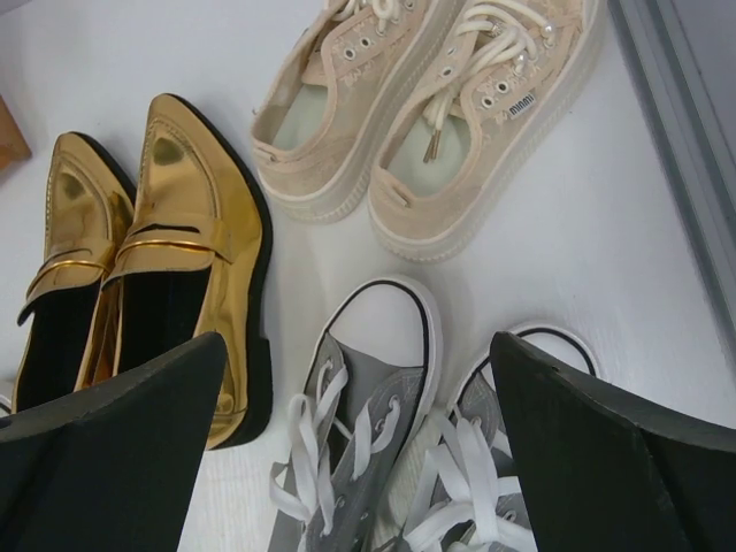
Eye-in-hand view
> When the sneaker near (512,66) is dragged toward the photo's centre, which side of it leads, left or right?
left
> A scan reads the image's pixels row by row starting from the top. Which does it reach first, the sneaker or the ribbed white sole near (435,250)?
the sneaker
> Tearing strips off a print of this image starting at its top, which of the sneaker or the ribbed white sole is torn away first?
the sneaker
